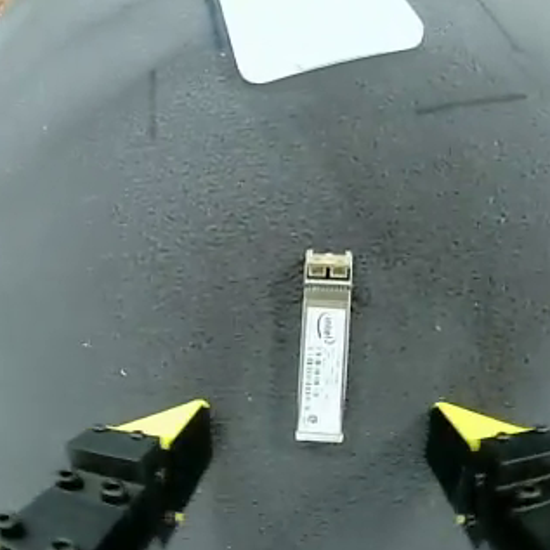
I need the width of the optical module.
[A] 0.013 metres
[B] 0.025 metres
=> A
Sanity check: how long is the optical module really?
[A] 0.055 metres
[B] 0.038 metres
[C] 0.080 metres
[D] 0.115 metres
=> A
Find the distance between the optical module and the camera.
[A] 0.102 metres
[B] 0.158 metres
=> A
